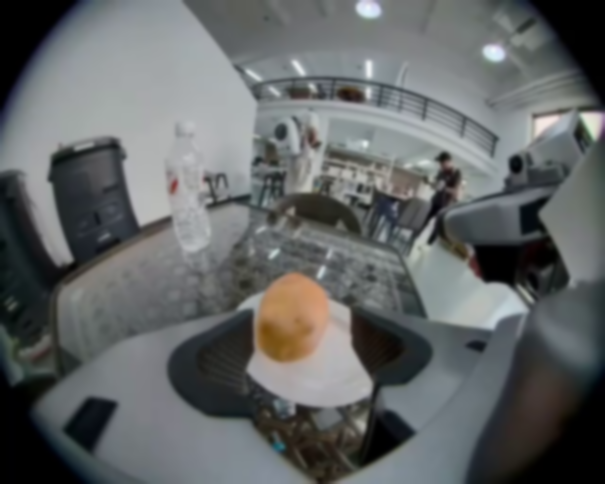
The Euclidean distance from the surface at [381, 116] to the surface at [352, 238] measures 4.21 m.
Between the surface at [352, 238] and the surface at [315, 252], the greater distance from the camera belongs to the surface at [352, 238].
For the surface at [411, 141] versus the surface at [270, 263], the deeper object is the surface at [411, 141].
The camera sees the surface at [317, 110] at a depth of 3.06 m.
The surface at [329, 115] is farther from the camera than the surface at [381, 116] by 0.43 m.
